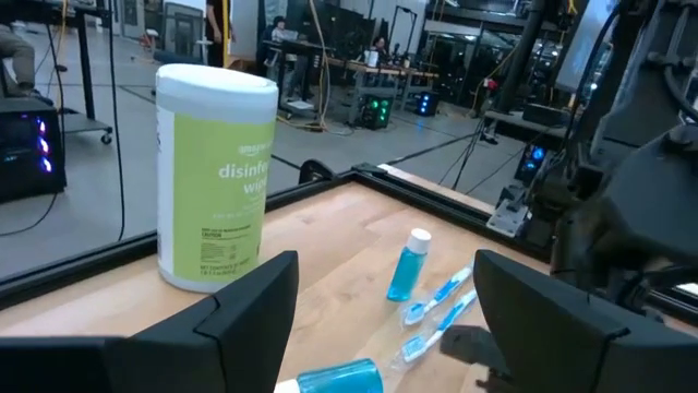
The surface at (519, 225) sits 64.5 cm from the camera.
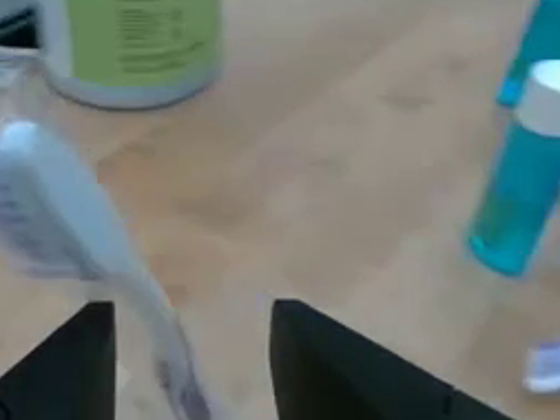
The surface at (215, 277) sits 31.8 cm from the camera.
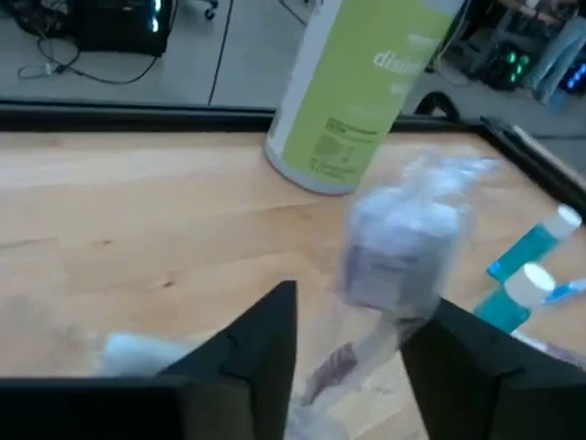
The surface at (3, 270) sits 23.6 cm from the camera.
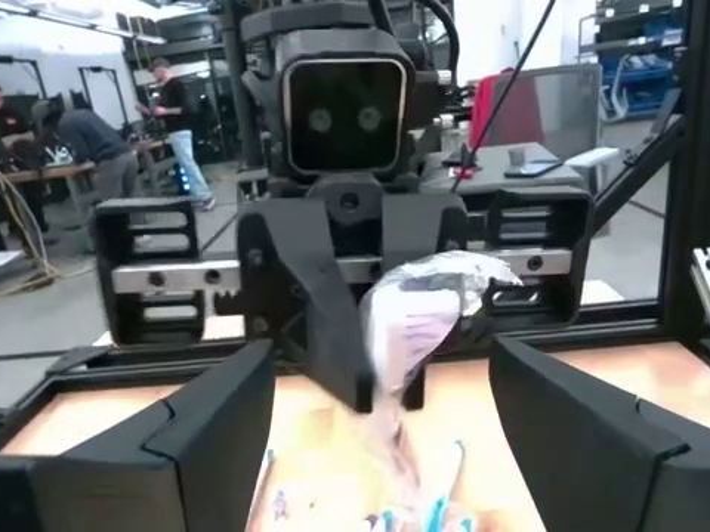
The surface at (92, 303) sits 323.4 cm from the camera.
